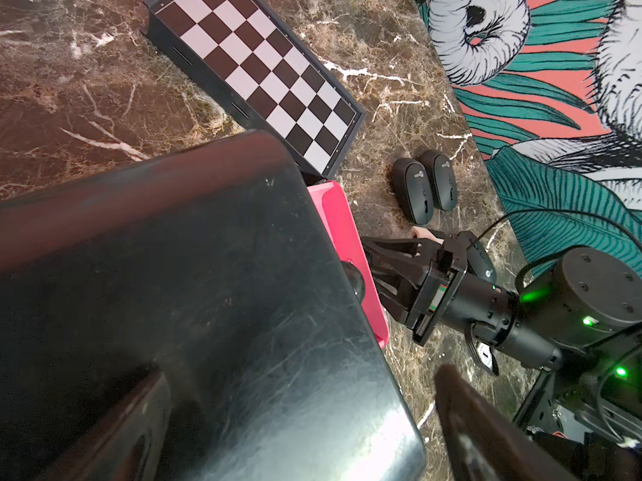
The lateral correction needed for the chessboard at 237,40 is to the left.
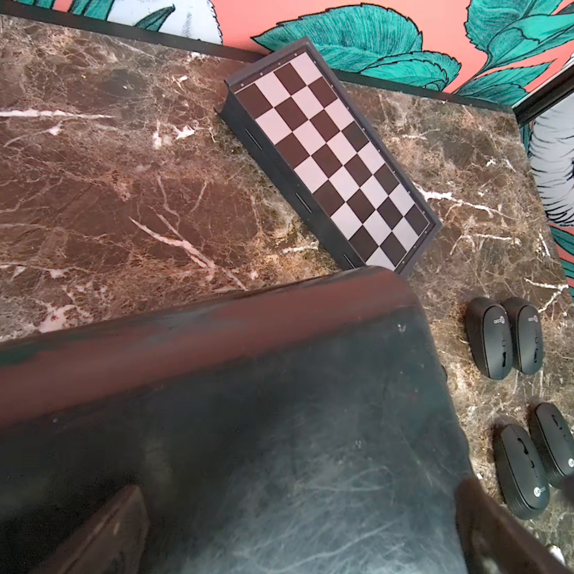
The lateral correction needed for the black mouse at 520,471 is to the right.
